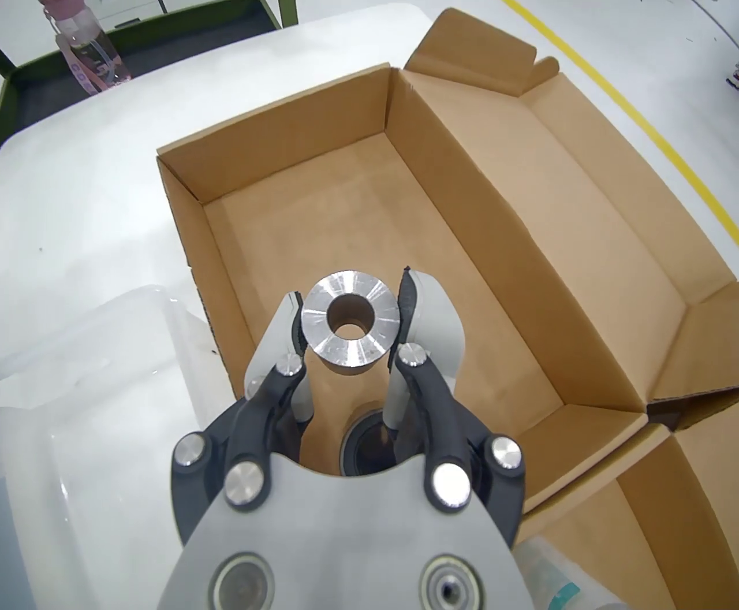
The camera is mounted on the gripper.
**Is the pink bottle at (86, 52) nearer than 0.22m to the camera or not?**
no

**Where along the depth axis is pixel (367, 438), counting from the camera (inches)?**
about 5.7in

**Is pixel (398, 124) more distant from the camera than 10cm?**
yes

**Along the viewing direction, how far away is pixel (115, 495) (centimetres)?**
about 19.5cm

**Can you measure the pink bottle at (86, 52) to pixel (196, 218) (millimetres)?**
about 639mm

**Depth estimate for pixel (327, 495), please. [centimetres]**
about 5.5cm

